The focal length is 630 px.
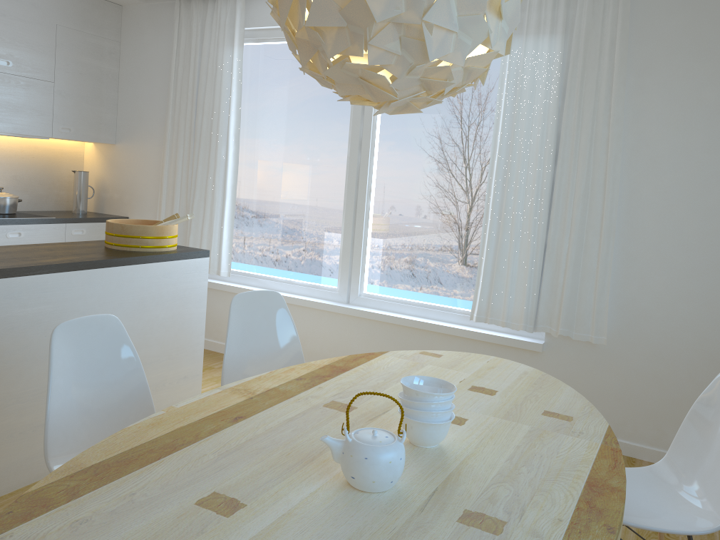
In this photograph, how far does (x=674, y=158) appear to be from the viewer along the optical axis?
333 cm

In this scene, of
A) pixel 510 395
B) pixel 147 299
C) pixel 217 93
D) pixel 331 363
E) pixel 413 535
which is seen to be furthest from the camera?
pixel 217 93

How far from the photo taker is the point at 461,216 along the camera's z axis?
158 inches

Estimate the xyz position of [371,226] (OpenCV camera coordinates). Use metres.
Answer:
(0.08, -0.30, 4.32)

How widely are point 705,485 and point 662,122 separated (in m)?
2.02

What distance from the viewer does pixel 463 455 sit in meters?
1.66

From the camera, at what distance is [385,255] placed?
429cm

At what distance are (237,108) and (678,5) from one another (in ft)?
9.64

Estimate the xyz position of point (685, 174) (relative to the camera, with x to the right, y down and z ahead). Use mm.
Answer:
(1722, -506, 3316)

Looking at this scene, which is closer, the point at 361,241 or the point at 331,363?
the point at 331,363

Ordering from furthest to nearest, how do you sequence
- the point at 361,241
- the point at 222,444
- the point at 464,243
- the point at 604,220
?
the point at 361,241
the point at 464,243
the point at 604,220
the point at 222,444

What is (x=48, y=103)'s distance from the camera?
185 inches

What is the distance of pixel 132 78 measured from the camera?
202 inches

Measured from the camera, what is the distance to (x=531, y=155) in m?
3.60

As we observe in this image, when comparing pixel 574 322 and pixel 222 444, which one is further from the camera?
pixel 574 322

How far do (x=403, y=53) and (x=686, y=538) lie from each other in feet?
8.22

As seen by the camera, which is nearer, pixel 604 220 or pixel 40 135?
pixel 604 220

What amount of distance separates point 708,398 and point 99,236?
4425mm

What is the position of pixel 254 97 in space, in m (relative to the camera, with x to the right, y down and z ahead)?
(-0.79, -1.30, 4.69)

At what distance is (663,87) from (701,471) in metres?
2.10

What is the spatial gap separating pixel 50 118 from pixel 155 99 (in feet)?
2.61

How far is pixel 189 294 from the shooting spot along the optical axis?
3470mm

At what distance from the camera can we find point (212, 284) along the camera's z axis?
15.9 feet
